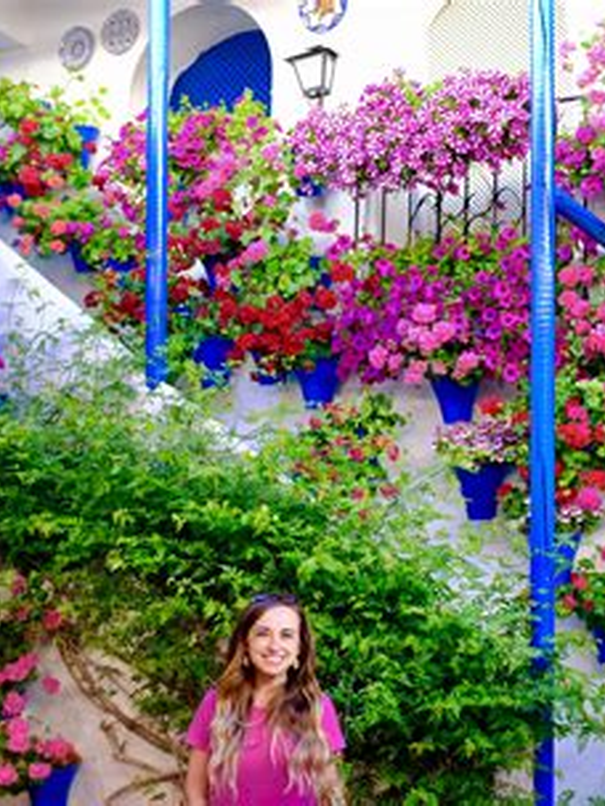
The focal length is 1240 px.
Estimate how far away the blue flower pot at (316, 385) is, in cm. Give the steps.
Edges: (316, 361), (327, 403)
Physical span ~ 24.6 cm
Span in the image = sqrt((327 - 316)**2 + (403 - 361)**2) = 43 px
Depth = focal length * physical span / span in the image = 1240 * 24.6 / 43 = 709.4 cm
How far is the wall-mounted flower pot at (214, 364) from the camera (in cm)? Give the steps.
Edges: (213, 335), (213, 386)
Physical span ~ 29.6 cm
Span in the image = 386 - 335 = 51 px
Depth = focal length * physical span / span in the image = 1240 * 29.6 / 51 = 719.7 cm
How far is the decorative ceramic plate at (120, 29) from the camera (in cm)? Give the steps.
Edges: (120, 8), (120, 55)
Physical span ~ 32.0 cm
Span in the image = 55 - 8 = 47 px
Depth = focal length * physical span / span in the image = 1240 * 32.0 / 47 = 844.3 cm
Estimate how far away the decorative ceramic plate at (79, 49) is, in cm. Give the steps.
Edges: (77, 25), (77, 72)
Physical span ~ 32.1 cm
Span in the image = 72 - 25 = 47 px
Depth = focal length * physical span / span in the image = 1240 * 32.1 / 47 = 846.9 cm
